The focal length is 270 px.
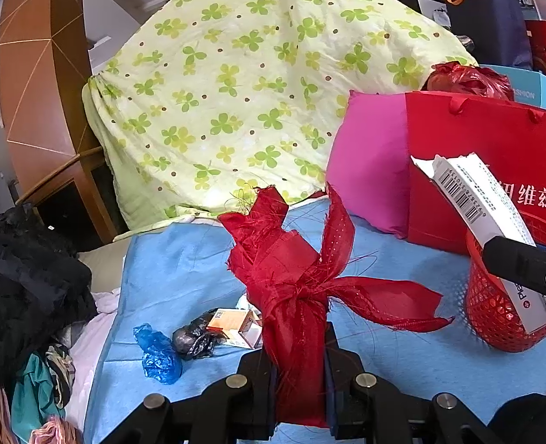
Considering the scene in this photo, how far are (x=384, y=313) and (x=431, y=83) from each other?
0.66 m

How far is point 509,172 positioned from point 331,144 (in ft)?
2.38

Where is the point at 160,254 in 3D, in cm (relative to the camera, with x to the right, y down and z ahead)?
(-32.6, 8.5, 72.0)

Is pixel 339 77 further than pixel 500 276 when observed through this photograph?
Yes

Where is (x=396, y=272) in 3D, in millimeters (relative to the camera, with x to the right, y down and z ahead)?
(238, 92, 469)

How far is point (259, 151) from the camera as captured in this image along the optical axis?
1.05m

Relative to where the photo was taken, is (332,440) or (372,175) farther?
(372,175)

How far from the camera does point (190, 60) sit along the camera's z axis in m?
0.94

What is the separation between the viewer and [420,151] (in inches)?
16.87

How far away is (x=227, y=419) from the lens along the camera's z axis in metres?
0.06

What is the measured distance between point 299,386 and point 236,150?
104.5 cm

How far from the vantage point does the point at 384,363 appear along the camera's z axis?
0.31 metres

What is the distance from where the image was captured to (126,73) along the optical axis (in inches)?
35.86

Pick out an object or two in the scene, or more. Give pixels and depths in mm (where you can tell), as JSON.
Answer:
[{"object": "red mesh basket", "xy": [496, 311]}, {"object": "small black plastic bag", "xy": [196, 335], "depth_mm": 412}, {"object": "green clover-print quilt", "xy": [253, 94], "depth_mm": 1015}, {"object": "blue sheet", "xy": [192, 263], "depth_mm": 706}, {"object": "orange-and-white carton", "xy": [238, 326], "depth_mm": 397}]

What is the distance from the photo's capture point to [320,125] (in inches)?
38.03

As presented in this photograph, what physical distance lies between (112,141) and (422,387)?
4.084 ft

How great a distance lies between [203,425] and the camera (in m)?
0.05

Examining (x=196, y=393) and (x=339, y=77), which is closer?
(x=196, y=393)
